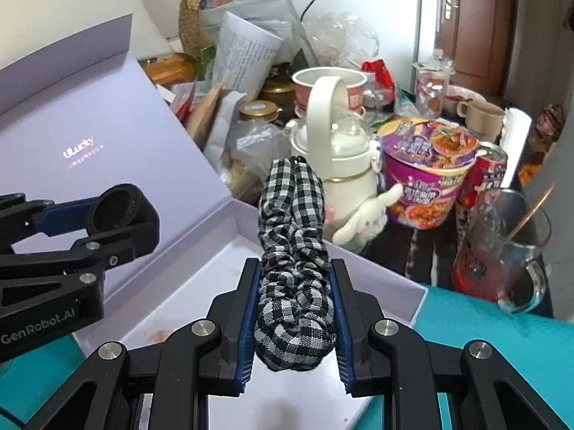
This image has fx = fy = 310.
Question: Give your best guess for how wide the black-and-white checked scrunchie seen at column 294, row 321 is. (Unit: cm)
Answer: 2.4 cm

Question: depth of the black-and-white checked scrunchie seen at column 294, row 321
(Unit: cm)
Answer: 9.1 cm

